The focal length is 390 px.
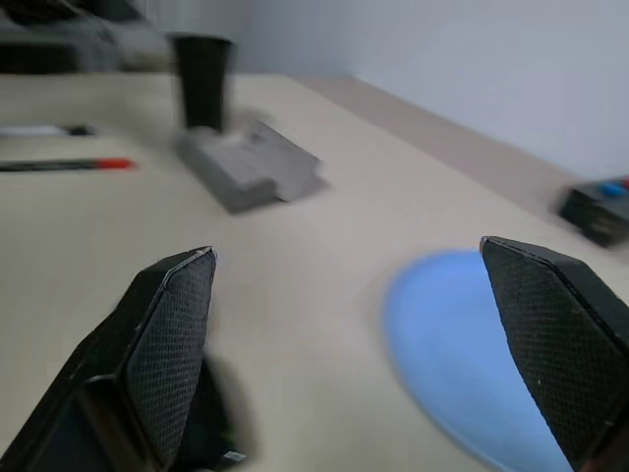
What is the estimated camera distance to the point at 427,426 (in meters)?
0.225

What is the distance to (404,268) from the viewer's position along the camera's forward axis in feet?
1.150

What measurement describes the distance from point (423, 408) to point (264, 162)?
1.120 ft

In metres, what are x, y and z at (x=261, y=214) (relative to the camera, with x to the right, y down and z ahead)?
(-0.049, -0.021, 0.392)

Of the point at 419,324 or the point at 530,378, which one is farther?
the point at 419,324

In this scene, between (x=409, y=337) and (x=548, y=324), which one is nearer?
(x=548, y=324)

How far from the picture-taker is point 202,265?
0.095 m

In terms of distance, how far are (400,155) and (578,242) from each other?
26.4 cm

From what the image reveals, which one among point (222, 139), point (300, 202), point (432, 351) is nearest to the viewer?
point (432, 351)

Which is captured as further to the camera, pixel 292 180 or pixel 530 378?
pixel 292 180

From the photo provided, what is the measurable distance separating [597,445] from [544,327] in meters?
0.020

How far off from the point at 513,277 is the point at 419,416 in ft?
0.573

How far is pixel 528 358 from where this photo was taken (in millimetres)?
80

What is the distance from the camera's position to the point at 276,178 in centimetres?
44.5

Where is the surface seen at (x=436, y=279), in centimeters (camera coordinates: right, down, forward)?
(10.5, 3.7, 32.4)

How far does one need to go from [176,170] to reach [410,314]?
30.5 centimetres

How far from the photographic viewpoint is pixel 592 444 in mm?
63

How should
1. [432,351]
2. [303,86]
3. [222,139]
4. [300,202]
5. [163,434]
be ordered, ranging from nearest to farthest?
[163,434] < [432,351] < [300,202] < [222,139] < [303,86]

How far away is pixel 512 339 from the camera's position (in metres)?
0.087

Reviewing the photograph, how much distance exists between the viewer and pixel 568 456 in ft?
0.225

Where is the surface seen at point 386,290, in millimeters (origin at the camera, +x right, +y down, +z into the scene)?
(62, 45, 321)

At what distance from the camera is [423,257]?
0.370 m

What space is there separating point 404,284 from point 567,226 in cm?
28.0
